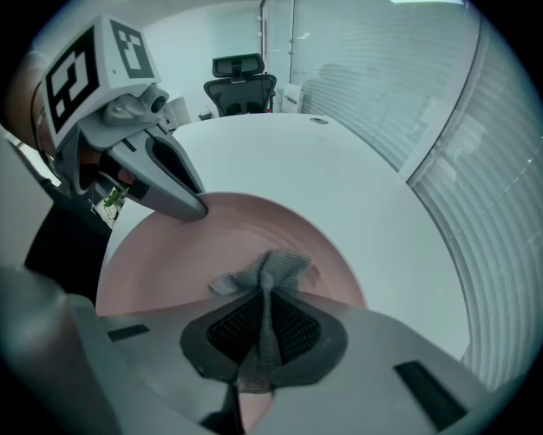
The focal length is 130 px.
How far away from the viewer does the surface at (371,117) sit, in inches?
11.1

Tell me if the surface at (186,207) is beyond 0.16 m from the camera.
No

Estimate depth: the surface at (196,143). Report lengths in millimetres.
289

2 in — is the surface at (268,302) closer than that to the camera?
No

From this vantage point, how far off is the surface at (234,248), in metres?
0.129

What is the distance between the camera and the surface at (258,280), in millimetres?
109

